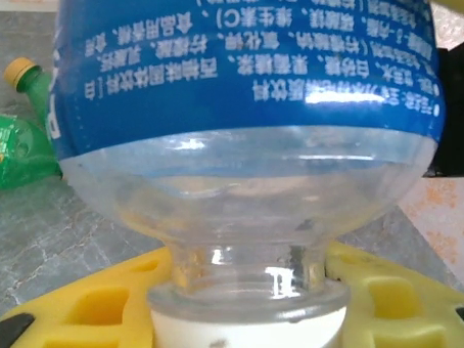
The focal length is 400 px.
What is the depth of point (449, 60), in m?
0.12
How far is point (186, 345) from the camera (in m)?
0.05
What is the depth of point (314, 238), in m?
0.06
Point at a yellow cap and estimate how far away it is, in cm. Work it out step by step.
Pixel: (20, 66)
Edges: (7, 82), (28, 58)
Span in the image = sqrt((28 - 7)^2 + (82 - 58)^2) = 32 px
Actual span: about 2.9 cm
Distance = focal length * actual span / span in the image = 400 * 2.9 / 32 = 36.2 cm
